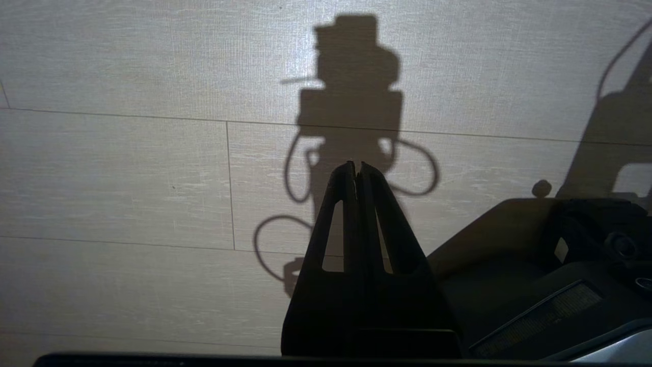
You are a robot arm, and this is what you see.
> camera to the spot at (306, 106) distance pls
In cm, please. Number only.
42
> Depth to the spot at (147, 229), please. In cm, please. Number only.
50
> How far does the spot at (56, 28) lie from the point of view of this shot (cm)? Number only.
39
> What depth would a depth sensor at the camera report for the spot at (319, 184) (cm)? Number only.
46
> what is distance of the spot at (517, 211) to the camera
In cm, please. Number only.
47
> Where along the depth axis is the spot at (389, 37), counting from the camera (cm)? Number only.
39
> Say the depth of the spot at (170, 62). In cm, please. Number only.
40
